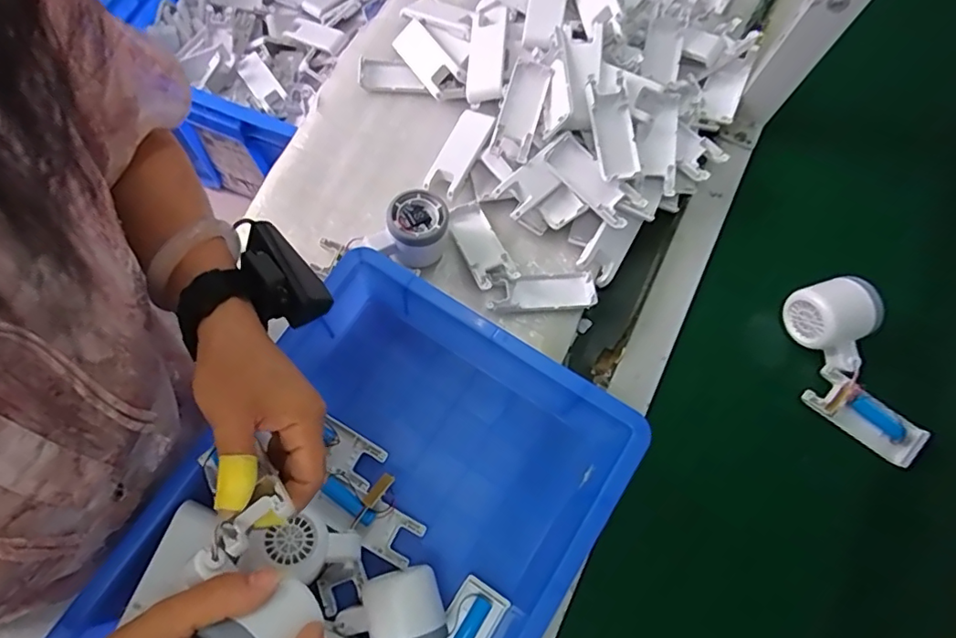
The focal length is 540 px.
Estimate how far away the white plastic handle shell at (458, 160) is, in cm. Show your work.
Endpoints: (489, 115), (443, 195)
Real size ≈ 9.7 cm
Apparent size = √((489 - 443)² + (195 - 115)²) = 92 px
Depth = focal length · real size / apparent size = 540 · 9.7 / 92 = 56.9 cm
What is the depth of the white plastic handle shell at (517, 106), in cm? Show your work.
Endpoints: (539, 64), (508, 162)
Real size ≈ 10.2 cm
Apparent size = √((539 - 508)² + (162 - 64)²) = 103 px
Depth = focal length · real size / apparent size = 540 · 10.2 / 103 = 53.5 cm
